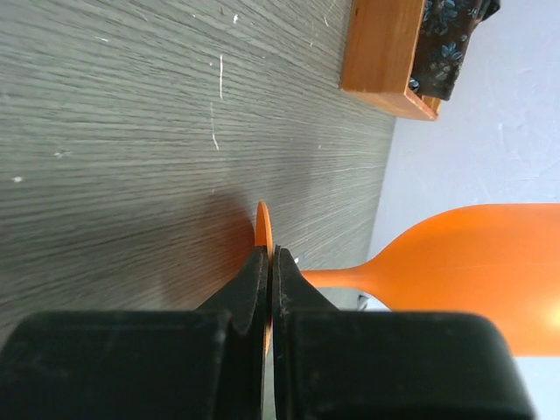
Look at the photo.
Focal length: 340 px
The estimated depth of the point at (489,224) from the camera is 15.6 centimeters.
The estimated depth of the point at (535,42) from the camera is 43.4 centimeters.
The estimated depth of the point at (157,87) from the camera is 11.7 centimeters.
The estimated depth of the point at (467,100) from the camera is 47.8 centimeters.
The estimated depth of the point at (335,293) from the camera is 41.1 centimeters.
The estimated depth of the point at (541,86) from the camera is 43.8 centimeters.
